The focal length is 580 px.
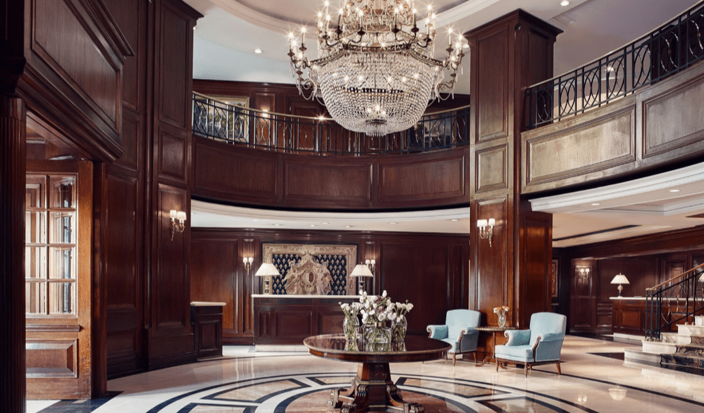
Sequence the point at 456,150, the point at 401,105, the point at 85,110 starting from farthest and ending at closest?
the point at 456,150
the point at 401,105
the point at 85,110

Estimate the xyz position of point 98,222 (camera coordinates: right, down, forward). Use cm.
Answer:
(-267, 17, 608)

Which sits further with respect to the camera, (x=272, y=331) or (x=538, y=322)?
(x=272, y=331)

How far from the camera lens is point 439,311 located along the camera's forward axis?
14.3m

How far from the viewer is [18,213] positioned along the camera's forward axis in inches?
140

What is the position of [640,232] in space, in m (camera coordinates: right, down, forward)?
(6.73, 0.60, 13.44)

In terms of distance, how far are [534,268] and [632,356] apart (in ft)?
9.71

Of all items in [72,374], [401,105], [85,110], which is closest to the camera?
[85,110]

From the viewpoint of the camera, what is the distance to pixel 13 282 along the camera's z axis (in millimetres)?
3488

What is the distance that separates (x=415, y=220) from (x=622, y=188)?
14.6ft

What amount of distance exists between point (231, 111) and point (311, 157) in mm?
1800

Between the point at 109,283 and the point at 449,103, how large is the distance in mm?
9596

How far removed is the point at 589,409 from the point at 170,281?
5.93 metres

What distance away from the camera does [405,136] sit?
1354 cm

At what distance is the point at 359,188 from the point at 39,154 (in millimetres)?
6499

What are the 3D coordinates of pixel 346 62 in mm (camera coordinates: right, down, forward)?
(-63, -1673, 6680)

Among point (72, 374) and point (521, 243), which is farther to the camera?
point (521, 243)

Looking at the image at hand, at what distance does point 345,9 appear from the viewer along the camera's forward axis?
6.82 meters

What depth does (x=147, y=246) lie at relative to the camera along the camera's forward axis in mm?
8234

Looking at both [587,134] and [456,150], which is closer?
[587,134]

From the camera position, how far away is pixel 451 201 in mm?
10633

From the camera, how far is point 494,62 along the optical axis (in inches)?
387

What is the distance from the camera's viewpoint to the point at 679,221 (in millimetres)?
11297
